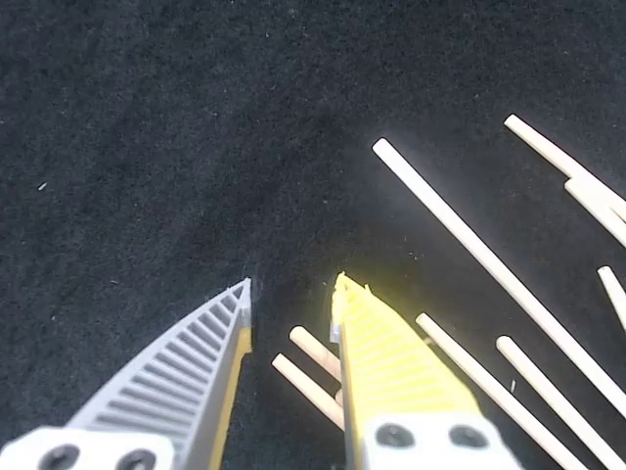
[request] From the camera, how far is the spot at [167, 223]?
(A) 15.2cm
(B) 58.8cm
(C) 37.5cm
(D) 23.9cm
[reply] (A) 15.2cm
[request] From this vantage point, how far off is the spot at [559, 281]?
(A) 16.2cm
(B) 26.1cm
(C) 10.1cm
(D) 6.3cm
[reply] (A) 16.2cm
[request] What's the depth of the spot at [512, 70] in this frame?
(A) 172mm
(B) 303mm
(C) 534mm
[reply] (A) 172mm
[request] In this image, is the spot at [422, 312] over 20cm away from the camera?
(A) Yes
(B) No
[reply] (B) No
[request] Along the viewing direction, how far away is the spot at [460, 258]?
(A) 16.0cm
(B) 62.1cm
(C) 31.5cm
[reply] (A) 16.0cm
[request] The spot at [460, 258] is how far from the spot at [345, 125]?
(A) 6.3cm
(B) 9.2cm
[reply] (A) 6.3cm
